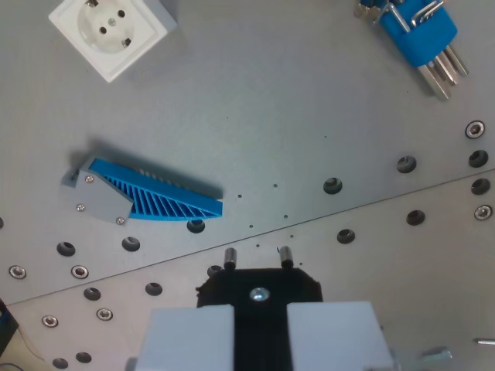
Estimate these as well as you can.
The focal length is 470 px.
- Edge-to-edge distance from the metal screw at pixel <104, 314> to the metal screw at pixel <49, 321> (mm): 44
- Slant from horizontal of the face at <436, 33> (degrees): 19
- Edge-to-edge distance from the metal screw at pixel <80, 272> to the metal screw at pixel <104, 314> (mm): 44
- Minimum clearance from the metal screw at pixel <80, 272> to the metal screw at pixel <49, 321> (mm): 64
